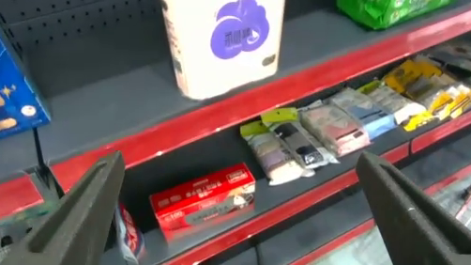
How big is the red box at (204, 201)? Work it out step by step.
Real span ≈ 23.2 cm
Endpoints: (157, 218), (254, 184)
Span in the image = √((254 - 157)² + (218 - 184)²) = 103 px
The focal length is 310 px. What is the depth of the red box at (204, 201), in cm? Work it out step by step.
Distance = focal length · real span / span in the image = 310 · 23.2 / 103 = 69.8 cm
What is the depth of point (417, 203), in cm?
10.1
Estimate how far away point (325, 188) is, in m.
0.86
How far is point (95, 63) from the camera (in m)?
0.51
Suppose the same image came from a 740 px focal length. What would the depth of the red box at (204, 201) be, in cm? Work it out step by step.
Distance = focal length · real span / span in the image = 740 · 23.2 / 103 = 166.7 cm
